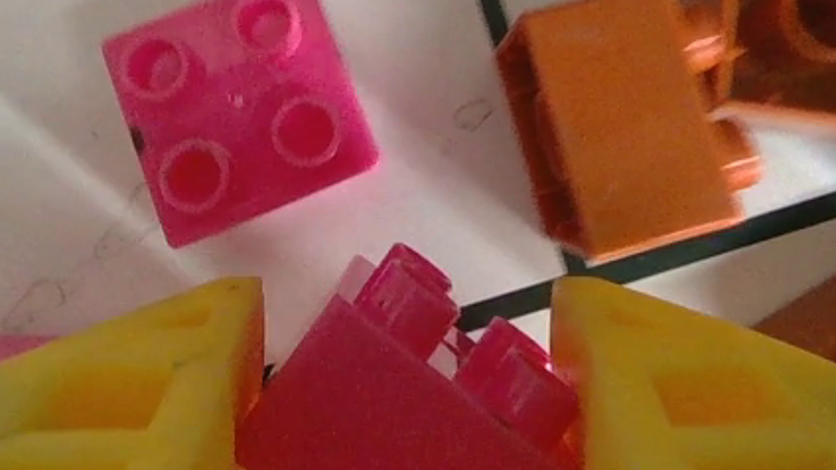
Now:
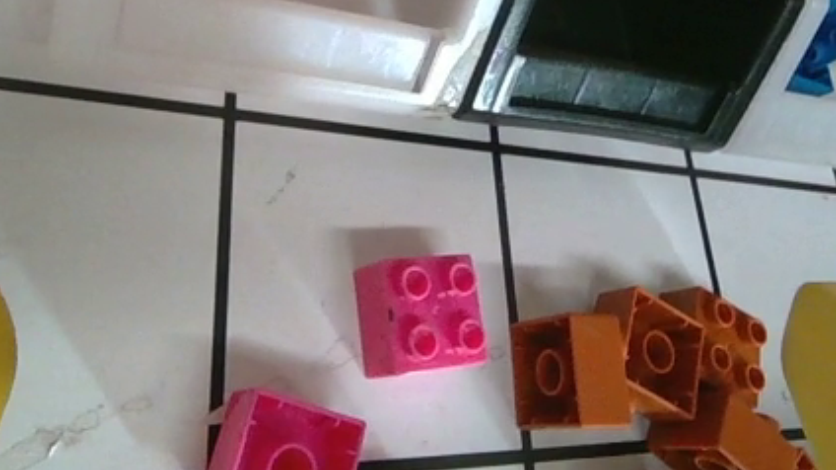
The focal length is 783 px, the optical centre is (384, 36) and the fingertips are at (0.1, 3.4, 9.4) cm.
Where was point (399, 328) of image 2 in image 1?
[150, 163]
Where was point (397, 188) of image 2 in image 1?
out of view
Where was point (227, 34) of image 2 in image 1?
out of view
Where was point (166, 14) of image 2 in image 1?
out of view
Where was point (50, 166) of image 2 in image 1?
out of view
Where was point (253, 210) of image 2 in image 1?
out of view
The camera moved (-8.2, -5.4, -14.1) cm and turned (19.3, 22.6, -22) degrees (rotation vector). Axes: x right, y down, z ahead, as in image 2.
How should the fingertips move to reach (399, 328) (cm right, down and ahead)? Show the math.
Match in image 1: (150, 163)
Lens distortion: small
Without the rotation = (150, 163) rotated by (-19.3, -22.6, 22) degrees = (-417, 316)
Parallax in x = -417 - 399 = -816 px
Pixels from centre = -417 - 384 = -801 px
Depth = (focal length · move right - pixels from centre · move ahead) / parallax = (783 · (-8.2) - (-801) · (-14.1)) / (-816) = (-6420.6 - 11294.1) / (-816) = -17714.7 / (-816) = 21.7 cm
Right of the camera = (x - centre x) · depth / focal length = (399 - 384) · 21.7 / 783 = 0.4 cm
Down from the camera = (y - centre y) · depth / focal length = (328 - 36) · 21.7 / 783 = 8.1 cm
From the fingertips = (right, down, depth) - fingertips = (0.4, 8.1, 21.7) - (0.1, 3.4, 9.4) = (0.3, 4.7, 12.3) cm
Would the fingertips close on that exact spot? no
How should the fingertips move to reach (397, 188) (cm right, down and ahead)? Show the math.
Match in image 1: out of view, so can't triangulate
Depth by eye ≈ 25.9 cm
Right of the camera = (x - centre x) · depth / focal length = (397 - 384) · 25.9 / 783 = 0.4 cm
Down from the camera = (y - centre y) · depth / focal length = (188 - 36) · 25.9 / 783 = 5.0 cm
From the fingertips = (right, down, depth) - fingertips = (0.4, 5.0, 25.9) - (0.1, 3.4, 9.4) = (0.3, 1.6, 16.5) cm
Would the fingertips close on that exact spot? no
